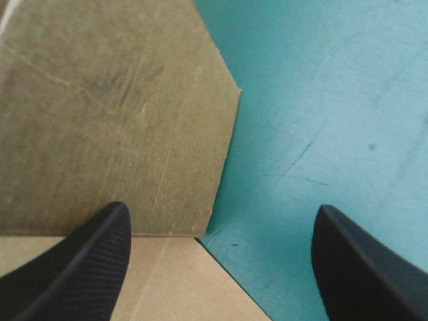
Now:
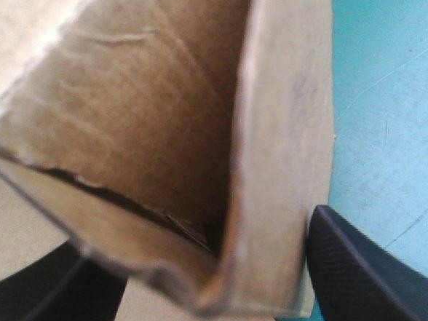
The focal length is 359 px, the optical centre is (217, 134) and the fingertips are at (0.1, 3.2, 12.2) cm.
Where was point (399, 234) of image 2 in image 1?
[296, 158]
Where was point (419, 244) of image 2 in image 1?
[312, 163]
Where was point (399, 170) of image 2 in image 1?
[293, 106]
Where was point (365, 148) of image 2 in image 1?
[266, 92]
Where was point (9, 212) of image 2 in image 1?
out of view
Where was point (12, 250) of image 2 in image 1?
out of view
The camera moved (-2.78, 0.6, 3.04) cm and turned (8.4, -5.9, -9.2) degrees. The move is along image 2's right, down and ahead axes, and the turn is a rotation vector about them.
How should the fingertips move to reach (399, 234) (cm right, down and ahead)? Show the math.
In image 1: (296, 158)
Lens distortion: small
Without the rotation = (296, 158) rotated by (-8.4, 5.9, 9.2) degrees = (329, 229)
Parallax in x = 329 - 399 = -70 px
Pixels from centre = 329 - 217 = 112 px
Depth = (focal length · move right - pixels from centre · move ahead) / parallax = (359 · (-2.78) - 112 · 3.04) / (-70) = (-998.02 - 340.48) / (-70) = -1338.5 / (-70) = 19.1 cm
Right of the camera = (x - centre x) · depth / focal length = (399 - 217) · 19.1 / 359 = 9.7 cm
Down from the camera = (y - centre y) · depth / focal length = (234 - 134) · 19.1 / 359 = 5.3 cm
Offset = (right, down, depth) - fingertips = (9.7, 5.3, 19.1) - (0.1, 3.2, 12.2) = (9.6, 2.1, 6.9) cm
Would closing now pinch that exact spot? no
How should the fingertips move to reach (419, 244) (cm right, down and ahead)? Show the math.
In image 1: (312, 163)
Lens distortion: small
Without the rotation = (312, 163) rotated by (-8.4, 5.9, 9.2) degrees = (345, 238)
Parallax in x = 345 - 419 = -74 px
Pixels from centre = 345 - 217 = 128 px
Depth = (focal length · move right - pixels from centre · move ahead) / parallax = (359 · (-2.78) - 128 · 3.04) / (-74) = (-998.02 - 389.12) / (-74) = -1387.14 / (-74) = 18.7 cm
Right of the camera = (x - centre x) · depth / focal length = (419 - 217) · 18.7 / 359 = 10.5 cm
Down from the camera = (y - centre y) · depth / focal length = (244 - 134) · 18.7 / 359 = 5.7 cm
Offset = (right, down, depth) - fingertips = (10.5, 5.7, 18.7) - (0.1, 3.2, 12.2) = (10.4, 2.5, 6.5) cm
Would closing now pinch that exact spot? no
